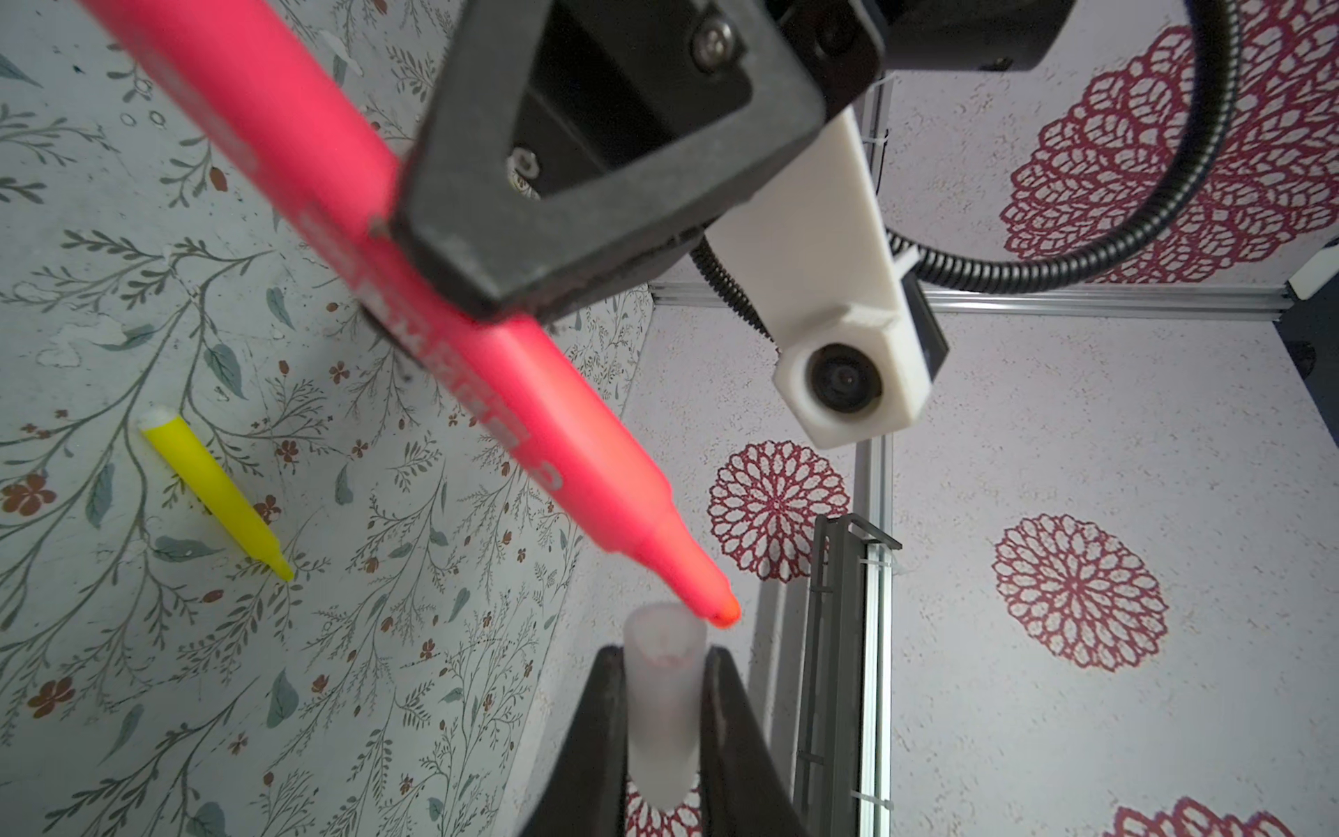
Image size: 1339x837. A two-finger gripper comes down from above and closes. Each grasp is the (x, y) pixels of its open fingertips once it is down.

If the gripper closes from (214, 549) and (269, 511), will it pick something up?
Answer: Yes

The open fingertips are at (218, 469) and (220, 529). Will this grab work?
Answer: No

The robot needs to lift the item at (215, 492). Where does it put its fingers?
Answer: [[192, 534], [257, 484]]

